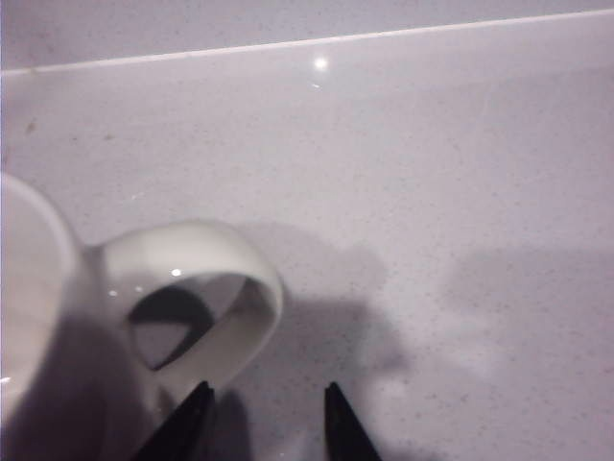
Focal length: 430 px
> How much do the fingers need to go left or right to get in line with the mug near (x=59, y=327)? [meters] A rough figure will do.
0.03 m to the left
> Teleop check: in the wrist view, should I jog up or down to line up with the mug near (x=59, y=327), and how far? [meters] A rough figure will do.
0.03 m up
